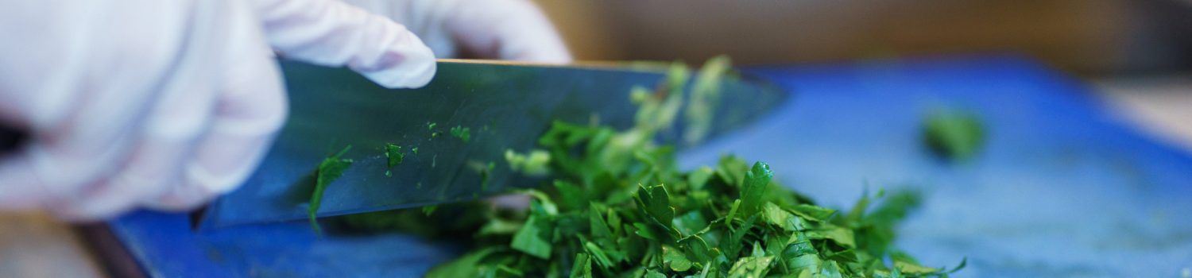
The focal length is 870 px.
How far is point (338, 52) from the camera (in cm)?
24.0
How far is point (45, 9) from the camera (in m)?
0.192
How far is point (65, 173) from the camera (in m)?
0.215
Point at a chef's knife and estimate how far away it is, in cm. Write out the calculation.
Position in the image: (433, 141)
Edge pixels: (204, 213), (776, 88)
Apparent size = sqrt((776 - 204)**2 + (213 - 88)**2) = 585 px
Physical size ~ 19.0 cm
Depth = focal length * physical size / apparent size = 870 * 19.0 / 585 = 28.3 cm
